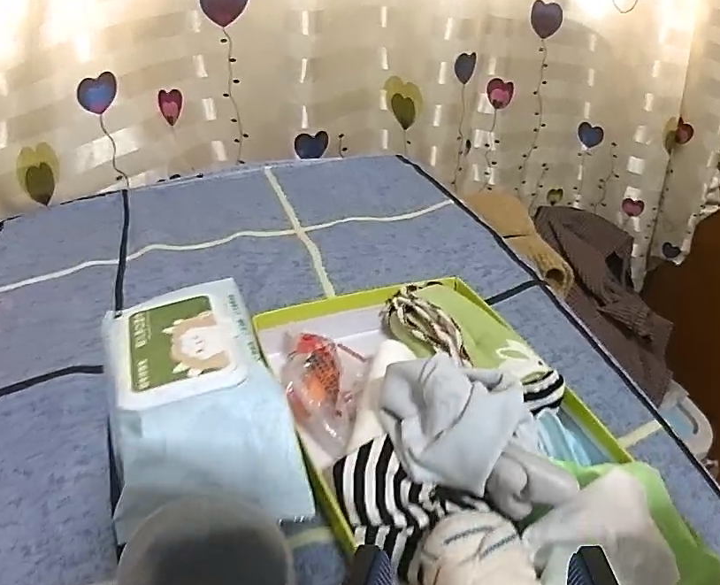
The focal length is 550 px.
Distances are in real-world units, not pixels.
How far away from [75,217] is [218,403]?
0.415m

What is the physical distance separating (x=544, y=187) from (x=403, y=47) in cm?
39.3

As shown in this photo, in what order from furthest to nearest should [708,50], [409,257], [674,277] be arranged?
[674,277]
[708,50]
[409,257]

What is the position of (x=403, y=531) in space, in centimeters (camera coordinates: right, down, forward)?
(1.8, 10.6, 22.7)

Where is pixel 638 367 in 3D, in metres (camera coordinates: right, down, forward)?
(0.439, 0.107, 0.779)

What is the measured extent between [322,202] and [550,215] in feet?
1.713

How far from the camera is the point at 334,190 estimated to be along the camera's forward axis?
0.586m

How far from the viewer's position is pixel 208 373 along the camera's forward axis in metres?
0.239

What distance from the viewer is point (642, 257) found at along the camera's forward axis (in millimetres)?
974

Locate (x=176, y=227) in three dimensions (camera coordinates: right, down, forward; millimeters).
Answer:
(-179, -70, 509)

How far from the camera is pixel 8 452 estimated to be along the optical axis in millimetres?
281

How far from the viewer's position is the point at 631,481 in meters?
0.209

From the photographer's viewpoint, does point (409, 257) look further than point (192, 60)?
No

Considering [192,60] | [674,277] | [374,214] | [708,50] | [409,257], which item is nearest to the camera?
[409,257]

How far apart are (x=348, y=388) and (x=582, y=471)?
0.133 metres

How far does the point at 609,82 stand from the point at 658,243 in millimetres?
336

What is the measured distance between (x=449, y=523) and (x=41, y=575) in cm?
21.2

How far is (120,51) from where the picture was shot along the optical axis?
1.775ft

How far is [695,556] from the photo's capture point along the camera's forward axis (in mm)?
193

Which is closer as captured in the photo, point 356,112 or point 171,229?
point 171,229

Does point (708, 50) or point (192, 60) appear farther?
point (708, 50)

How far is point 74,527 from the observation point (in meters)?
0.243

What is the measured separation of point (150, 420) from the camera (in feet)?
0.720
